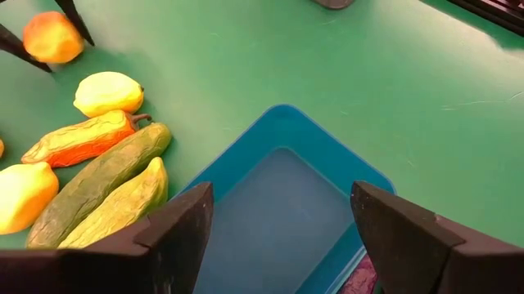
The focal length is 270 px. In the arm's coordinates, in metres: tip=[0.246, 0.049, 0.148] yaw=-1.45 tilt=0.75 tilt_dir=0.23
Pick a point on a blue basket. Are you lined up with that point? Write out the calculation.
Blue basket: at (278, 204)
Going straight down, the gripper lands at: (288, 228)
Gap right in the picture ≈ -0.009 m
Gap up in the picture ≈ 0.023 m
Picture right, in the arm's axes = (cos(yaw), sin(yaw)) = (cos(-1.45), sin(-1.45)) = (0.121, -0.993)
Picture up, in the arm's axes = (-sin(yaw), cos(yaw)) = (0.993, 0.121)
Move = gap right × picture right + gap up × picture up = -0.009 × (0.121, -0.993) + 0.023 × (0.993, 0.121) = (0.022, 0.012) m
New position = tip + move = (0.246, 0.049) + (0.022, 0.012) = (0.268, 0.061) m
Length of the move = √(0.022² + 0.012²) = 0.025 m
Lined up (within 0.02 m)? 0.025 ≥ 0.02, so no
